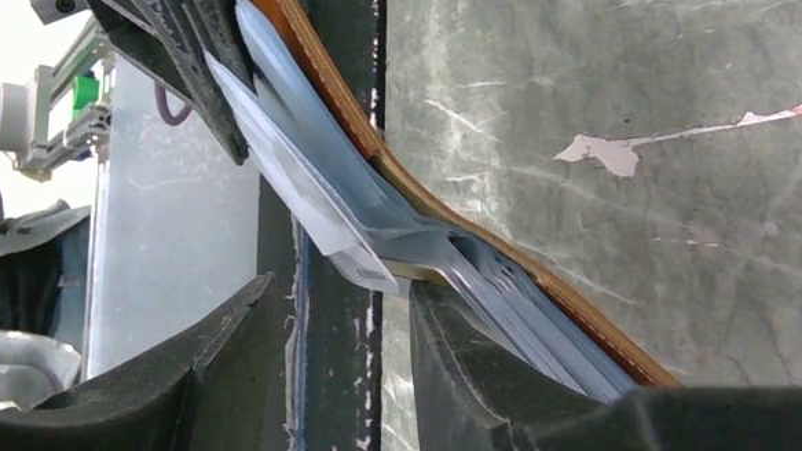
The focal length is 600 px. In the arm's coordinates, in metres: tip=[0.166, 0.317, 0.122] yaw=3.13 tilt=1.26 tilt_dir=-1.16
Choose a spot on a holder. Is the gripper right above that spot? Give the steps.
Holder: pixel (319, 69)
Where the gripper would land: (587, 303)
Offset right in the picture ~ 0.029 m (measured in the arm's xy plane; from this camera angle, the point appears left of the landing spot)
Offset up in the picture ~ 0.041 m
Picture right, in the arm's axes = (cos(yaw), sin(yaw)) = (cos(3.13), sin(3.13)) = (-1.000, 0.012)
Picture up, in the arm's axes = (-sin(yaw), cos(yaw)) = (-0.012, -1.000)
Move = offset right * picture right + offset up * picture up = 0.029 * (-1.000, 0.012) + 0.041 * (-0.012, -1.000) = (-0.029, -0.041) m
Target = tip + move = (0.166, 0.317) + (-0.029, -0.041) = (0.137, 0.276) m
Length of the move = sqrt((-0.029)**2 + (-0.041)**2) = 0.050 m
Lined up (within 0.02 m)? 0.050 >= 0.02, so no
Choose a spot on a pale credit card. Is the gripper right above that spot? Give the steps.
Pale credit card: pixel (312, 186)
Where the gripper would land: (587, 303)
Offset right in the picture ~ 0.020 m (measured in the arm's xy plane; from this camera angle, the point appears left of the landing spot)
Offset up in the picture ~ 0.020 m
Picture right, in the arm's axes = (cos(yaw), sin(yaw)) = (cos(3.13), sin(3.13)) = (-1.000, 0.012)
Picture up, in the arm's axes = (-sin(yaw), cos(yaw)) = (-0.012, -1.000)
Move = offset right * picture right + offset up * picture up = 0.020 * (-1.000, 0.012) + 0.020 * (-0.012, -1.000) = (-0.020, -0.020) m
Target = tip + move = (0.166, 0.317) + (-0.020, -0.020) = (0.146, 0.297) m
Length of the move = sqrt((-0.020)**2 + (-0.020)**2) = 0.028 m
Lined up (within 0.02 m)? 0.028 >= 0.02, so no
